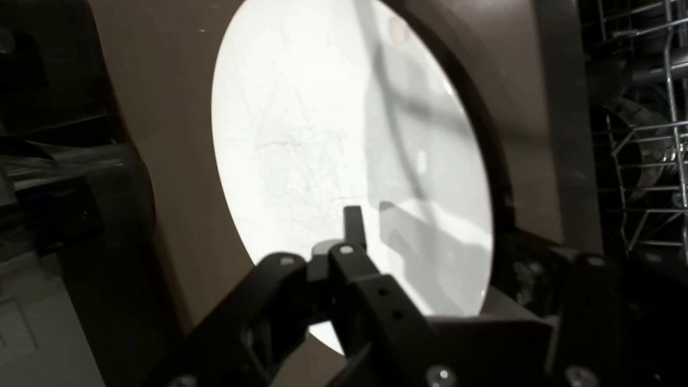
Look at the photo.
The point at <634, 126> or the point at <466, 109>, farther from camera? the point at <634, 126>
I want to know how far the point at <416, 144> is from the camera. 6.3in
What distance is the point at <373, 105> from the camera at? 6.7in
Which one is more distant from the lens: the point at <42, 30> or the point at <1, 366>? the point at <1, 366>
